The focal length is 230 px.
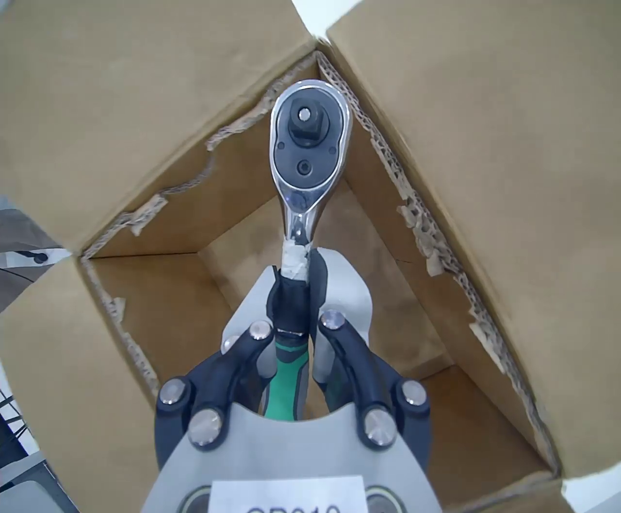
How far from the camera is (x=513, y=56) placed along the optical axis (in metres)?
0.101

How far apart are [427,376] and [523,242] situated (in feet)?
0.739

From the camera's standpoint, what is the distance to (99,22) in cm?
11.4

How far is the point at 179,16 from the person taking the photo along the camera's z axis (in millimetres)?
118

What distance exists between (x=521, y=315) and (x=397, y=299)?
6.28 inches

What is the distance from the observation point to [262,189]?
0.251 meters

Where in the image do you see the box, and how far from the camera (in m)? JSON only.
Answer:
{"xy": [485, 145], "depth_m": 0.112}

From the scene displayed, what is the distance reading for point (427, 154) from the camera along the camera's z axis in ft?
0.396

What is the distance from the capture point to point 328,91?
0.295ft

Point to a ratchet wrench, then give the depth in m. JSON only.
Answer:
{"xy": [309, 145], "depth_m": 0.094}

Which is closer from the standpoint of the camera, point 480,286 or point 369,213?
point 480,286

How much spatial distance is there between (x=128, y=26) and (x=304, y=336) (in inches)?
7.86

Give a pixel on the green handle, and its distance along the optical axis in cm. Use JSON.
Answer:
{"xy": [287, 379], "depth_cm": 11.9}

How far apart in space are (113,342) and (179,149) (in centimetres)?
15.0

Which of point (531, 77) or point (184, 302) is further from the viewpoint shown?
point (184, 302)

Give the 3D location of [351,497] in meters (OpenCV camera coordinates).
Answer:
(0.009, 0.051, 0.048)

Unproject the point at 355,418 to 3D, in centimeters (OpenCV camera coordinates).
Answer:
(1.3, 4.3, 6.2)

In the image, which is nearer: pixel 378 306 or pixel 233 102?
pixel 233 102

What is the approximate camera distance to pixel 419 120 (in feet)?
0.391

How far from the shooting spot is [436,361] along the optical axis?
10.81 inches
